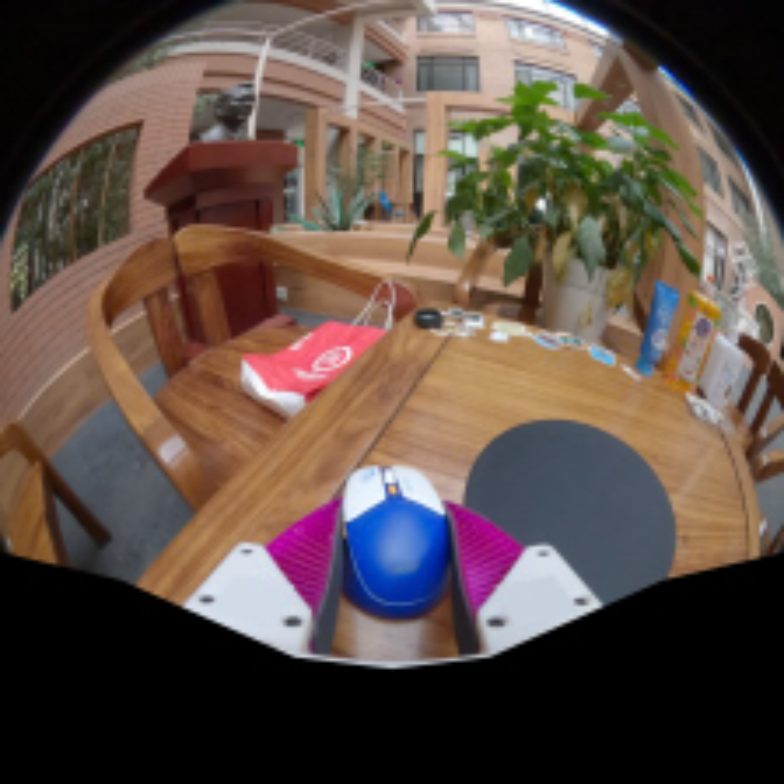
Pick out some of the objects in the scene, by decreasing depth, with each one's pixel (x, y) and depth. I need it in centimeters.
- red wooden podium: [236, 183], 99.3 cm
- red and white bag: [285, 383], 52.7 cm
- wooden chair: [204, 428], 48.8 cm
- small sticker: [470, 320], 47.9 cm
- small sticker: [547, 341], 44.2 cm
- small black round object: [425, 316], 43.8 cm
- small sticker: [600, 355], 42.2 cm
- round black mouse pad: [575, 488], 21.1 cm

